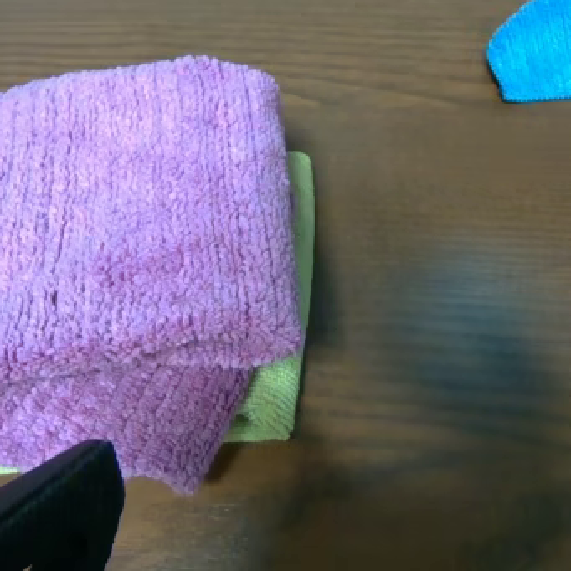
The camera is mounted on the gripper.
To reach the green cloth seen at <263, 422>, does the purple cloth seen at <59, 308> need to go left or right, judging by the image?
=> right
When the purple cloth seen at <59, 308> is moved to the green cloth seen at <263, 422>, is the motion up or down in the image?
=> down
